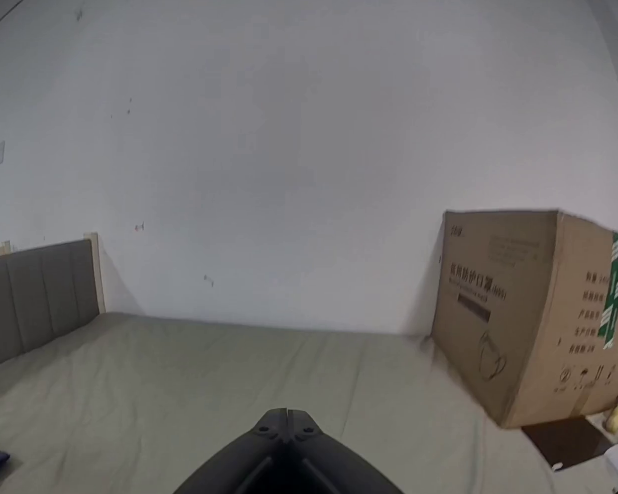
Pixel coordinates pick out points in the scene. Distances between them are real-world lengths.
**How much is the distance from the spot at pixel (x=298, y=407) to the spot at pixel (x=504, y=367)? Reply in plain English.**
Roughly 51.4 centimetres.

**Tell me the depth offset from the spot at pixel (x=504, y=367) to the spot at pixel (x=105, y=142). Reply in plain English.**
About 52.8 centimetres.

**Say whether the spot at pixel (x=298, y=407) sits closer to the lens than the spot at pixel (x=93, y=148) does. (yes/no)**
Yes

**how far away is the spot at pixel (x=196, y=110) from the camera in this shot
Reply in plain English.**
Close to 105.2 centimetres.

